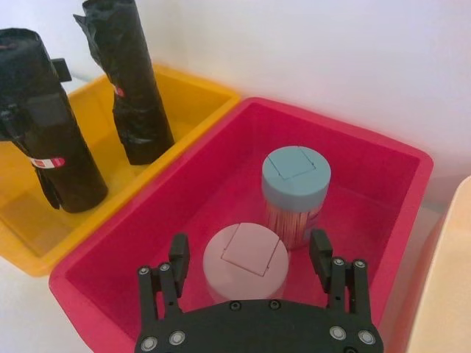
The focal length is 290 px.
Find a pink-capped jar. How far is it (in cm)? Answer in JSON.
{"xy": [244, 259], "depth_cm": 16.6}
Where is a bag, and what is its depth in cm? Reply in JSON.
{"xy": [43, 125], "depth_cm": 21.7}
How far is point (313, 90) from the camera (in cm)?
28.0
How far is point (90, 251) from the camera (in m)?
0.190
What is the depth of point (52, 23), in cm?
44.8
